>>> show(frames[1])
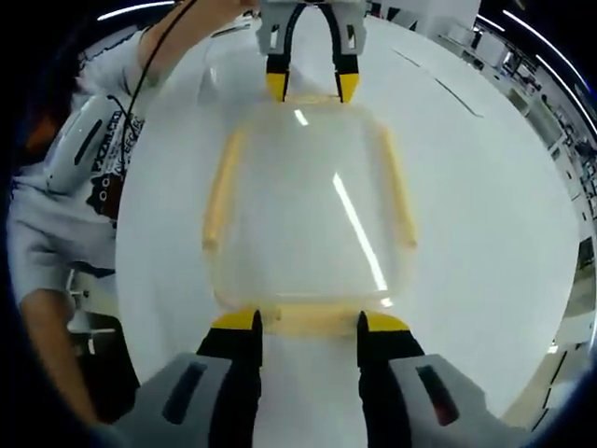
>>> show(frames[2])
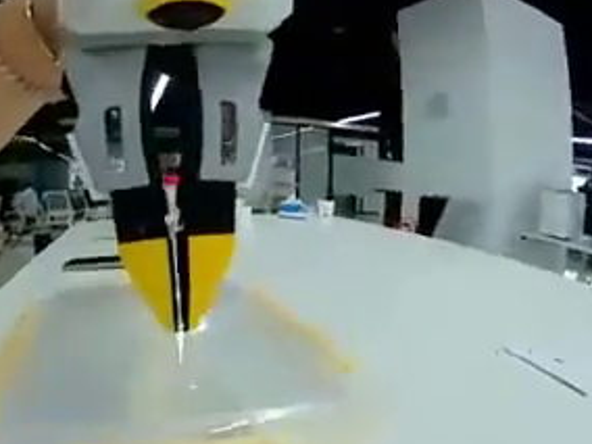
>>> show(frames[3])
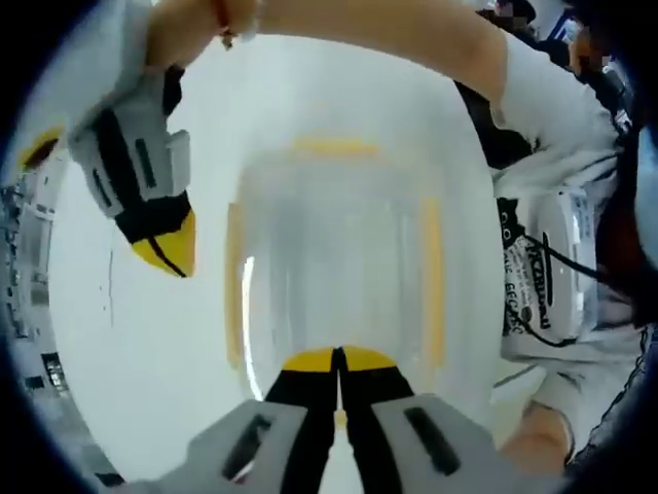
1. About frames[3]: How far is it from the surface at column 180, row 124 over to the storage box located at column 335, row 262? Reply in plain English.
My estimate is 32.7 centimeters.
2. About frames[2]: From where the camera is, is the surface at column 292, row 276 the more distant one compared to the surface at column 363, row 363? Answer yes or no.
Yes
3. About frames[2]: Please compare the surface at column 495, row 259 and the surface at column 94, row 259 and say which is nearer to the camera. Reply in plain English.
That would be the surface at column 94, row 259.
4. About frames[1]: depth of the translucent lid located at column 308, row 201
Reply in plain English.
I'd say 14.8 centimeters.
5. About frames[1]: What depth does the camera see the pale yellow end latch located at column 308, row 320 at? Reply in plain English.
It's 11.7 centimeters away.
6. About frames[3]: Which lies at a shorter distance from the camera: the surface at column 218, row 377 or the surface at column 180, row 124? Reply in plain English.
the surface at column 218, row 377
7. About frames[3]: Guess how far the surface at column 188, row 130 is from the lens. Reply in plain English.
About 23.8 centimeters.
